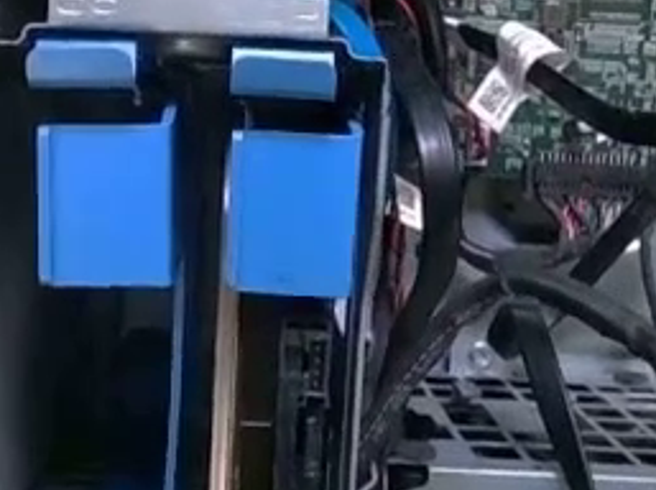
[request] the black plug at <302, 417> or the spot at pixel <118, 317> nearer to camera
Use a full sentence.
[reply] The nearer to the camera, of the black plug at <302, 417> and the spot at pixel <118, 317>, is the black plug at <302, 417>.
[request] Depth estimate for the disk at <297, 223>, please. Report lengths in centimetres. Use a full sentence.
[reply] The range from the camera to the disk at <297, 223> is 16.1 centimetres.
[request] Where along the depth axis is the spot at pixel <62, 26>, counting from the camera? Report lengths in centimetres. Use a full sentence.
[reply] The spot at pixel <62, 26> has a depth from the camera of 15.4 centimetres.
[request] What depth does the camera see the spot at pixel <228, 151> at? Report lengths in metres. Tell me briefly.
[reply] The spot at pixel <228, 151> sits 0.161 metres from the camera.
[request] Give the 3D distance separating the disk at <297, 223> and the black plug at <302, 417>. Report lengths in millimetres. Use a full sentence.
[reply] The distance separating the disk at <297, 223> and the black plug at <302, 417> is roughly 34 millimetres.
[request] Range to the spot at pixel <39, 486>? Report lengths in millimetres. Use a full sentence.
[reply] In this image, the depth of the spot at pixel <39, 486> is roughly 253 millimetres.
